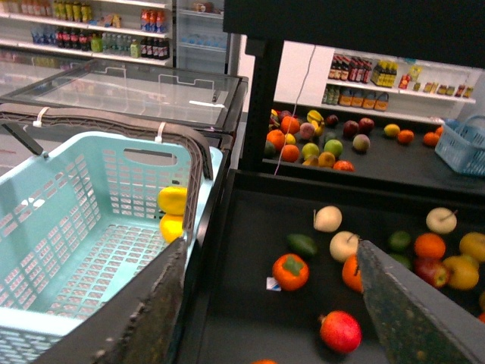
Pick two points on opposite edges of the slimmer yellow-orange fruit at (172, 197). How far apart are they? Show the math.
True span ≈ 5.2 cm
Opposite edges: (172, 186), (172, 214)
Span in the image = 214 - 186 = 28 px
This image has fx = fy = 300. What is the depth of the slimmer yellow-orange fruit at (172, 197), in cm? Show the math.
Distance from the camera = focal length * true span / span in the image = 300 * 5.2 / 28 = 55.7 cm
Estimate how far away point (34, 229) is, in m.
0.446
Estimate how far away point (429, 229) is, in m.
1.004
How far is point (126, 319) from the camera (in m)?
0.064
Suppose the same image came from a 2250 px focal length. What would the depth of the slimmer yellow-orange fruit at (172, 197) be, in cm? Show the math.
Distance from the camera = focal length * true span / span in the image = 2250 * 5.2 / 28 = 417.9 cm
